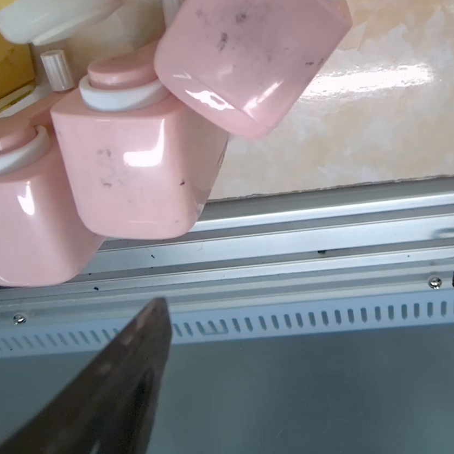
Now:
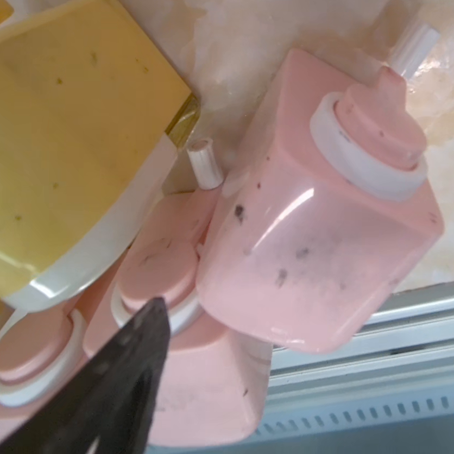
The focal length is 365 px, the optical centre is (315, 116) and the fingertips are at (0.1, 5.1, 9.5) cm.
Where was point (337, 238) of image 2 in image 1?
[268, 6]
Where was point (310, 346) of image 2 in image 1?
[237, 112]
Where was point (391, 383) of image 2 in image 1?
[317, 286]
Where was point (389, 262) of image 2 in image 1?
[306, 40]
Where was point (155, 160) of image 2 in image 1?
out of view
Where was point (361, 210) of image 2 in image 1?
out of view
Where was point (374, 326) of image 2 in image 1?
[305, 223]
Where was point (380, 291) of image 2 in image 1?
[298, 71]
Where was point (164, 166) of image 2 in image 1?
out of view
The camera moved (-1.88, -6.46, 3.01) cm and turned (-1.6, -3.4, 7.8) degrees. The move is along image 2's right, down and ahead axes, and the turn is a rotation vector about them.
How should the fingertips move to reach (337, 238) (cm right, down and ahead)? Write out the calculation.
Same point in image 1: (268, 6)
Lens distortion: small
Corrected for the turn = (268, 6) rotated by (1.6, 3.4, -7.8) degrees = (274, 2)
Disparity in y = 2 - 238 = -236 px
Pixels from centre = 2 - 116 = -114 px
Depth = (focal length · move down - pixels from centre · move ahead) / disparity = (365 · (-6.46) - (-114) · 3.01) / (-236) = (-2357.9 - (-343.14)) / (-236) = -2014.76 / (-236) = 8.5 cm
Right of the camera ≈ 0.5 cm
Down from the camera ≈ 2.7 cm
From the fingertips = (right, down, depth) - fingertips = (0.5, 2.7, 8.5) - (0.1, 5.1, 9.5) = (0.4, -2.4, -1.0) cm
Between the fingers? no
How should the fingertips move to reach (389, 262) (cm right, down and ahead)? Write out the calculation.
Same point in image 1: (306, 40)
Lens distortion: small
Corrected for the turn = (306, 40) rotated by (1.6, 3.4, -7.8) degrees = (317, 30)
Disparity in y = 30 - 262 = -232 px
Pixels from centre = 30 - 116 = -86 px
Depth = (focal length · move down - pixels from centre · move ahead) / disparity = (365 · (-6.46) - (-86) · 3.01) / (-232) = (-2357.9 - (-258.86)) / (-232) = -2099.04 / (-232) = 9.0 cm
Right of the camera ≈ 1.8 cm
Down from the camera ≈ 3.4 cm
From the fingertips = (right, down, depth) - fingertips = (1.8, 3.4, 9.0) - (0.1, 5.1, 9.5) = (1.7, -1.7, -0.5) cm
Between the fingers? maybe
